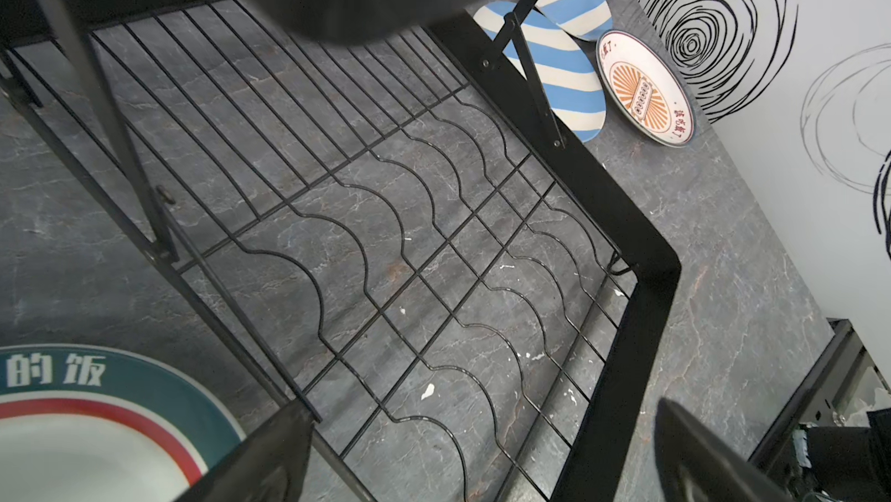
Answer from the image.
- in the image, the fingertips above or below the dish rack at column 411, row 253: below
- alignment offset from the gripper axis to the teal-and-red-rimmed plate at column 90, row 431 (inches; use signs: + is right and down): -7, 3
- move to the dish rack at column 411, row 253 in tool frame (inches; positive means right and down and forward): -2, 3, 7
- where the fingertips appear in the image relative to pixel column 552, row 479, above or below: above
